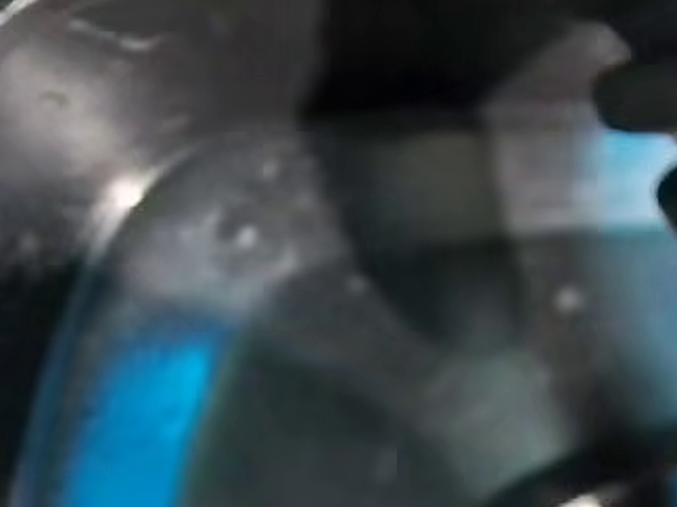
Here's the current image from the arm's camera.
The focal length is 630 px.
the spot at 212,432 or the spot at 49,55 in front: spot at 49,55
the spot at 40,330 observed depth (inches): 5
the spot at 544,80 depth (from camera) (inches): 6
